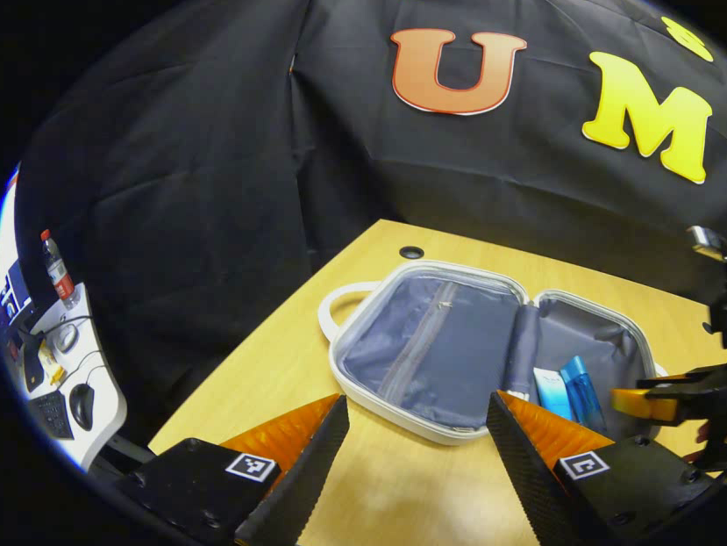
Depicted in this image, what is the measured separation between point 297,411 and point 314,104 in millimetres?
743

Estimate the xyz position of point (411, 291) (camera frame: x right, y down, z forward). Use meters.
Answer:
(0.070, 0.031, 0.406)

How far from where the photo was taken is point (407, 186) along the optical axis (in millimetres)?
653

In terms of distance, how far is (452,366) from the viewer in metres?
0.292

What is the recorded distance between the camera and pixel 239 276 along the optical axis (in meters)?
0.753

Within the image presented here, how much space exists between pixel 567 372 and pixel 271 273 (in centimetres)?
77.1

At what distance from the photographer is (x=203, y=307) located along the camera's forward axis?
73.1 centimetres

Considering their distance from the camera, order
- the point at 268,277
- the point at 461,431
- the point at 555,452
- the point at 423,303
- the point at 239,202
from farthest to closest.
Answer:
the point at 268,277, the point at 239,202, the point at 423,303, the point at 461,431, the point at 555,452

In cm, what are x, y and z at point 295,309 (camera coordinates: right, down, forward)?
(-11.2, 6.5, 44.3)

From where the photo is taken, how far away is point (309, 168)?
70.4 centimetres

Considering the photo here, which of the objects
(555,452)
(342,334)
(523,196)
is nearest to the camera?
(555,452)

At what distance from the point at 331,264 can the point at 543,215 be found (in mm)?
486

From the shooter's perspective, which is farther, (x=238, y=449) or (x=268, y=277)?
(x=268, y=277)

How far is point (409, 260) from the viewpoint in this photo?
0.575 metres

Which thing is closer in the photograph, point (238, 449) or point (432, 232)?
point (238, 449)

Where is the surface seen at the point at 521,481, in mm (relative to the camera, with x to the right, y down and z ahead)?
(54, 92, 66)

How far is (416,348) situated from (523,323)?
147 mm

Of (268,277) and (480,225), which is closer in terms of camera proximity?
(480,225)

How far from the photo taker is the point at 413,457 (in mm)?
233

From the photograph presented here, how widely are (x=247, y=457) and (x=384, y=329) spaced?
0.283m

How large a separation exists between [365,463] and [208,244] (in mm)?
663

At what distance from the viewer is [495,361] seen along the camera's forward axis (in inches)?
11.48

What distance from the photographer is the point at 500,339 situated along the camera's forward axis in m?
0.320
